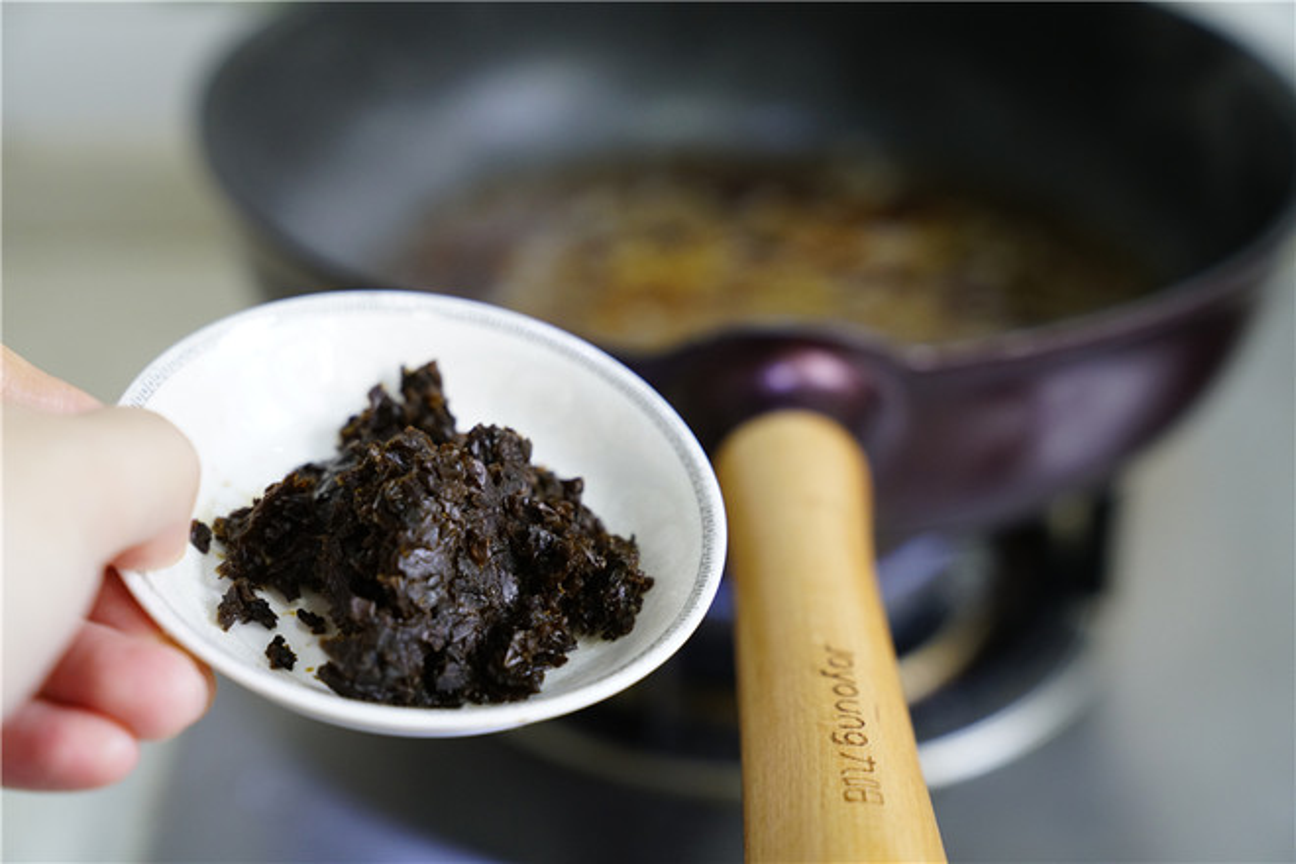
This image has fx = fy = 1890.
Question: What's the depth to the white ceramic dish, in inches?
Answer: 13.6 inches.

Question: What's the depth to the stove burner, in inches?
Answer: 19.6 inches.

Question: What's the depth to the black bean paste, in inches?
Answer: 11.9 inches.

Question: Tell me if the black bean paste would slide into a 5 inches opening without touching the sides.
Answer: Yes.

